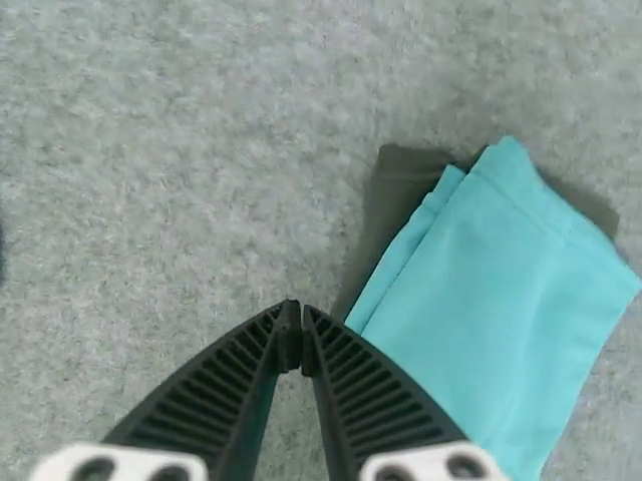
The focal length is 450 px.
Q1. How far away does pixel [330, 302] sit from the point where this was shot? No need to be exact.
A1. 0.29 m

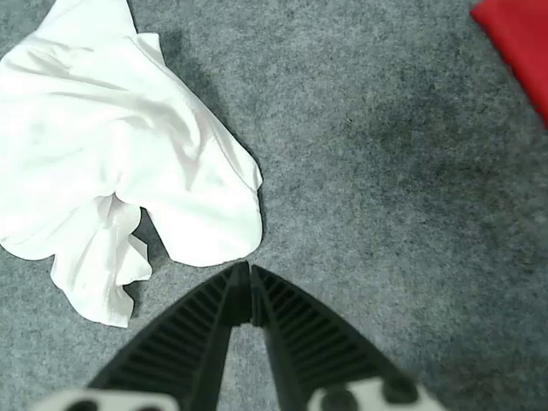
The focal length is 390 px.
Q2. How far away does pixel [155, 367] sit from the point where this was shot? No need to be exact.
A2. 0.09 m

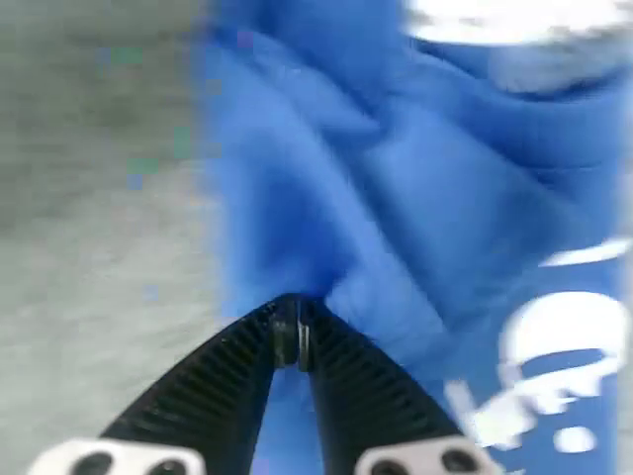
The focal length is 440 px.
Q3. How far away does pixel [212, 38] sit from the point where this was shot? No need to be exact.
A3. 0.12 m

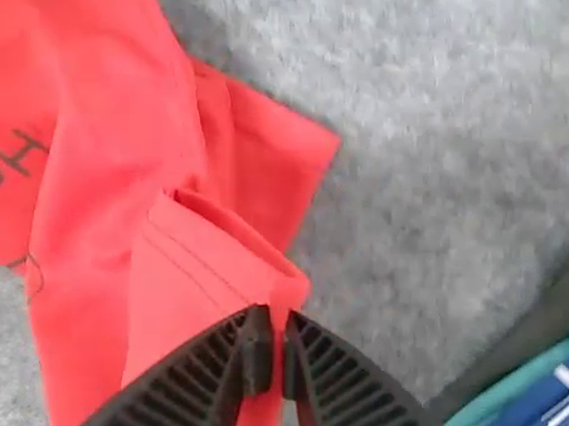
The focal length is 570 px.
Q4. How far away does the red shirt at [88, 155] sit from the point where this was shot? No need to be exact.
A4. 0.23 m

